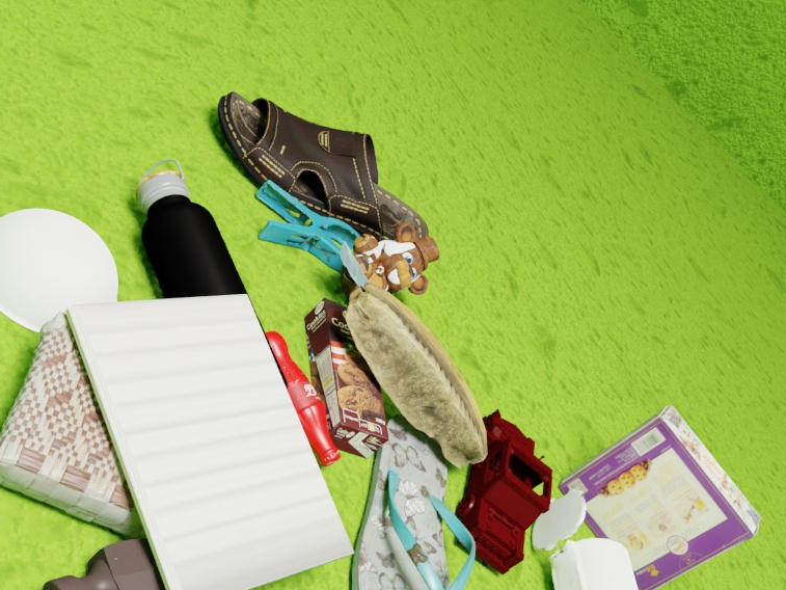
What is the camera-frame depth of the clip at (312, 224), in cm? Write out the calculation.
Opposite edges: (255, 193), (350, 246)
True size parallel to the image plane ≈ 10.9 cm
Apparent size = √((350 − 255)² + (246 − 193)²) = 109 px
Focal length ≈ 950 px
Depth = focal length × true size / apparent size = 950 × 10.9 / 109 = 95.0 cm
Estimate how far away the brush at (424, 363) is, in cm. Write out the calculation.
Opposite edges: (352, 289), (482, 460)
True size parallel to the image plane ≈ 18.9 cm
Apparent size = √((482 − 352)² + (460 − 289)²) = 215 px
Depth = focal length × true size / apparent size = 950 × 18.9 / 215 = 83.5 cm
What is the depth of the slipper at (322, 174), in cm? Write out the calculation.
Opposite edges: (220, 127), (423, 219)
True size parallel to the image plane ≈ 23.2 cm
Apparent size = √((423 − 220)² + (219 − 127)²) = 223 px
Depth = focal length × true size / apparent size = 950 × 23.2 / 223 = 98.8 cm
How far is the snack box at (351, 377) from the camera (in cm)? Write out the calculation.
Opposite edges: (321, 301), (370, 455)
True size parallel to the image plane ≈ 14.2 cm
Apparent size = √((370 − 321)² + (455 − 301)²) = 162 px
Depth = focal length × true size / apparent size = 950 × 14.2 / 162 = 83.3 cm
